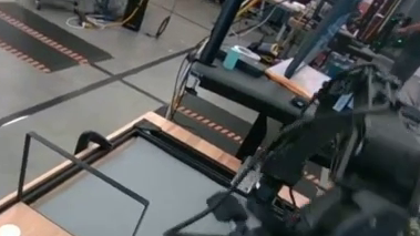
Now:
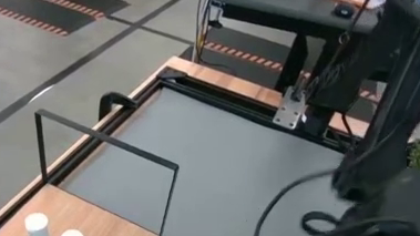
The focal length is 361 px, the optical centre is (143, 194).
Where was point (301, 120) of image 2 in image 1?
[255, 186]
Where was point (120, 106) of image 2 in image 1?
[96, 145]
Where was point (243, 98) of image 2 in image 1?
[207, 158]
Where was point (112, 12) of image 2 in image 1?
[96, 61]
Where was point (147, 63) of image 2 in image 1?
[123, 113]
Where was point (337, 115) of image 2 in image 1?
[285, 188]
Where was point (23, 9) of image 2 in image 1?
[10, 40]
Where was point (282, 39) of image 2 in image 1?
[246, 115]
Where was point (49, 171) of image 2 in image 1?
[25, 189]
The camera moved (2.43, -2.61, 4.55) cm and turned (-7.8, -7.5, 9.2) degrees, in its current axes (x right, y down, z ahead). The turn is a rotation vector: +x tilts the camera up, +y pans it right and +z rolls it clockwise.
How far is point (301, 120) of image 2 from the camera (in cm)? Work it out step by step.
In image 1: (255, 186)
Lens distortion: small
Corrected for the turn = (255, 186) rotated by (7.8, 7.5, -9.2) degrees = (304, 112)
Shift in y = 112 - 120 = -8 px, too small to triangulate
Depth by eye ~ 73.5 cm
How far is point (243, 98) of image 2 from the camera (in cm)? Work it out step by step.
In image 1: (207, 158)
Lens distortion: small
Corrected for the turn = (207, 158) rotated by (7.8, 7.5, -9.2) degrees = (248, 91)
Shift in y = 91 - 98 = -7 px, too small to triangulate
Depth by eye ~ 77.2 cm
